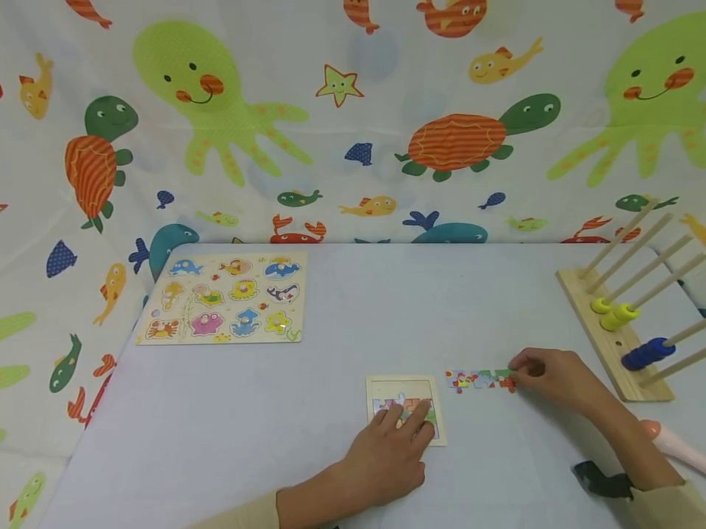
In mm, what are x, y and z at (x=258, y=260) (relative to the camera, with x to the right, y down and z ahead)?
(-200, -10, 715)

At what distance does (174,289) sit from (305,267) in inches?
10.31

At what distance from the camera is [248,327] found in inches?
23.99

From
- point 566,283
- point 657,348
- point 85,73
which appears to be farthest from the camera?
point 566,283

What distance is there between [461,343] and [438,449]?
0.596 ft

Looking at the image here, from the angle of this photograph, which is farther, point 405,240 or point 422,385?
point 405,240

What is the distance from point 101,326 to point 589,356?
77.9cm

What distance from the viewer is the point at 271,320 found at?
2.027 ft

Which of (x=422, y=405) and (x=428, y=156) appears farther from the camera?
(x=428, y=156)

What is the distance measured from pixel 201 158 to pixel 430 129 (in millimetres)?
379

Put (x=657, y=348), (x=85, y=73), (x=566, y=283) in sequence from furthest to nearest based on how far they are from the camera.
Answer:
(x=566, y=283)
(x=657, y=348)
(x=85, y=73)

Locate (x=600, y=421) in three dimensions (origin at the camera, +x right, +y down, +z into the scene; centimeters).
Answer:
(30.6, 21.6, 43.9)

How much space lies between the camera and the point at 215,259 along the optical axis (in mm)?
715

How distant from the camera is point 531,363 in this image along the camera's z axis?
0.525 metres

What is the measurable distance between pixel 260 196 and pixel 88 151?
0.887 ft

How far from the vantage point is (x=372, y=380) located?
0.546 m

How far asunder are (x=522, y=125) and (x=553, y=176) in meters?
0.135

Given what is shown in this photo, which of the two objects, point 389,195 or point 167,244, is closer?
point 389,195

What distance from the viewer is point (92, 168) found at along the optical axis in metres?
0.512

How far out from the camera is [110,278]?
0.539m

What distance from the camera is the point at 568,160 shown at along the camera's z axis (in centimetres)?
57.2

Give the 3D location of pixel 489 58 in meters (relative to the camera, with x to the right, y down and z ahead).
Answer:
(0.173, -0.291, 0.445)

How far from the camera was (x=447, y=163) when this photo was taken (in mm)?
579
